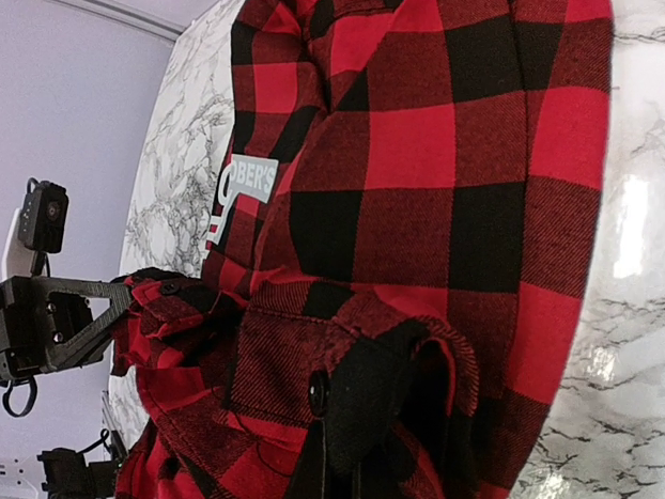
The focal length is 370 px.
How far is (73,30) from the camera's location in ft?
1.533

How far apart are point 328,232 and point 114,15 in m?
0.673

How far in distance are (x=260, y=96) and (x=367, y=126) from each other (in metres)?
0.120

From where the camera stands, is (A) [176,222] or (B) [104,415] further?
(B) [104,415]

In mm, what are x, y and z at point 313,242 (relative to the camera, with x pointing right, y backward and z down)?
(-9, -169, -3)

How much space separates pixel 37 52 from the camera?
0.432 metres

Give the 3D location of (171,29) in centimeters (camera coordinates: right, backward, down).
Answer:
(-30.8, -57.6, -42.4)

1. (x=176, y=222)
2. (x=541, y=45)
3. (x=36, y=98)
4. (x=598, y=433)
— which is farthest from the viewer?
(x=36, y=98)

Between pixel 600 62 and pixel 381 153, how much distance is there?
10.1 cm

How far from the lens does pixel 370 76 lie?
0.535 feet

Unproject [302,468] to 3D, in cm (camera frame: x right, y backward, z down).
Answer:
(-0.6, -6.7, 4.5)

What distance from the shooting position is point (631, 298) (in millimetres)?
96

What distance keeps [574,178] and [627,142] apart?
2.9 centimetres

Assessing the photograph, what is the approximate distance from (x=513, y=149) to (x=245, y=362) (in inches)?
4.91

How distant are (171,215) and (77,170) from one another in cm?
30.9

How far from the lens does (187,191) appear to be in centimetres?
36.6

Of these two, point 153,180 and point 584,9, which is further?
point 153,180

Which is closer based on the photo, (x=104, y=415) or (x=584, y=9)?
(x=584, y=9)

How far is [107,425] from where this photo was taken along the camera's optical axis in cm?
57.4

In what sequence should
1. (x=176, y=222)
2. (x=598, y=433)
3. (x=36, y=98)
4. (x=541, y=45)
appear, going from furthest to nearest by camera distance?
(x=36, y=98)
(x=176, y=222)
(x=541, y=45)
(x=598, y=433)

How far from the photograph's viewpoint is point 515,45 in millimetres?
125

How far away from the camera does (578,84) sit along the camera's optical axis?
10.7 centimetres

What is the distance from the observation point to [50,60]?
453 mm
